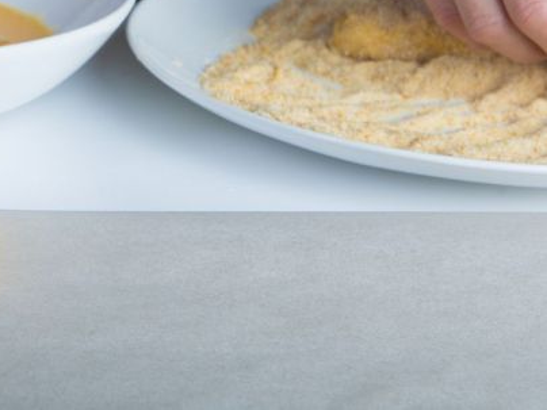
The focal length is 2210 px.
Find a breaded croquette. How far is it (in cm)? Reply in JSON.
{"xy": [393, 29], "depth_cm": 99.0}
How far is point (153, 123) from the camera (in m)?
0.952
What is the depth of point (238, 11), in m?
1.068
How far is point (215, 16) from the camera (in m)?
1.055
